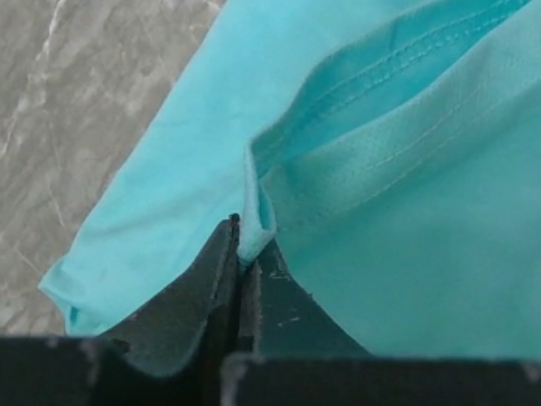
Farther one, the surface at <412, 349> or the surface at <272, 61>? The surface at <272, 61> is further.
Give an estimate of the distance between the surface at <272, 61> and the surface at <246, 240>. Answer in mm. Roughly is fine. It's about 171 millimeters.
Depth estimate for the surface at <265, 58>, please. Answer in mm. Roughly is fine. Approximately 284 millimeters.
Let me know the depth of the surface at <288, 17>. Answer in mm. Roughly is fine. It's 279 millimeters away.
